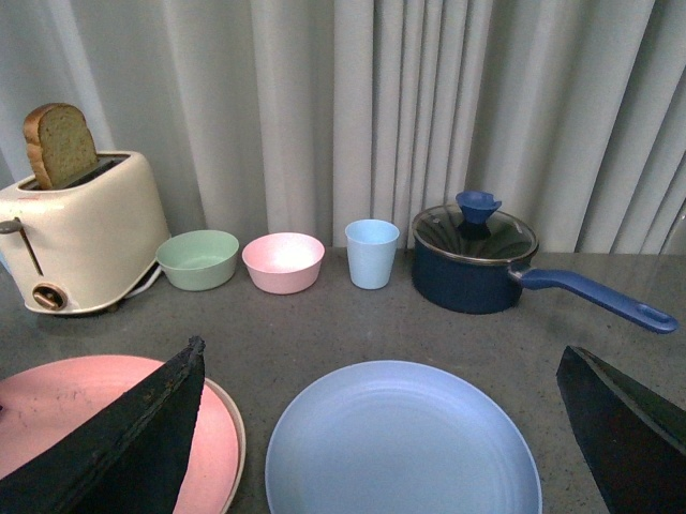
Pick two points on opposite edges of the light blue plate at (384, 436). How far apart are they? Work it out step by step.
True size: about 21.8 cm
Opposite edges: (271, 437), (522, 437)
Size in pixels = 522 - 271 = 251 px
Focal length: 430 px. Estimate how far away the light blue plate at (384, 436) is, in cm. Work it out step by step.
Depth = focal length * true size / size in pixels = 430 * 21.8 / 251 = 37.3 cm
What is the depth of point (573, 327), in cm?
54.5
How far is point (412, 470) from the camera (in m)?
0.368
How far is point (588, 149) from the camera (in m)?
0.612
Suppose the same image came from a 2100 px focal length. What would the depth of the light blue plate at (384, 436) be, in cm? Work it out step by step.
Depth = focal length * true size / size in pixels = 2100 * 21.8 / 251 = 182.4 cm
